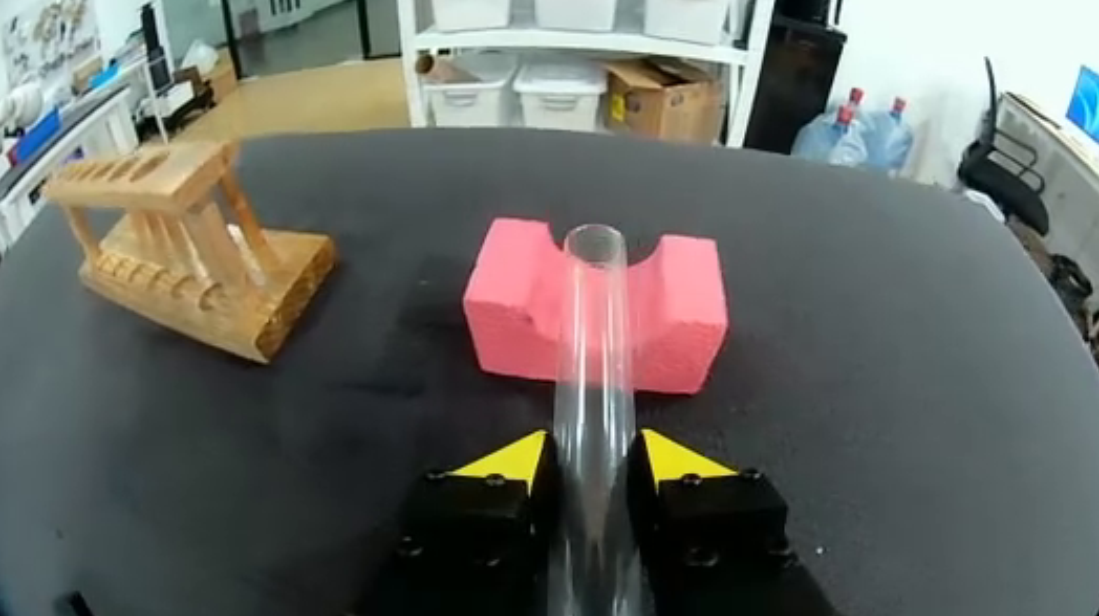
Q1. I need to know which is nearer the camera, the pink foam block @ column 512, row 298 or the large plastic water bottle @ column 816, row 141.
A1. the pink foam block

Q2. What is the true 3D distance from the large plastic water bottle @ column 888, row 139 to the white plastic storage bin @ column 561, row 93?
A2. 1375 millimeters

